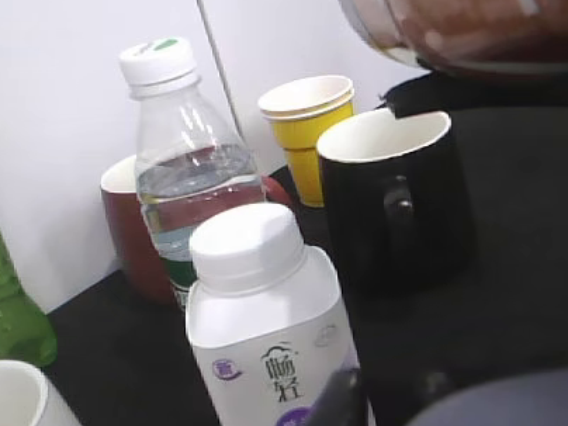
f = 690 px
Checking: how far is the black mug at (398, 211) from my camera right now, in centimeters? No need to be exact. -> 35
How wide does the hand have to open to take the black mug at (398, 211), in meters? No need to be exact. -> 0.08
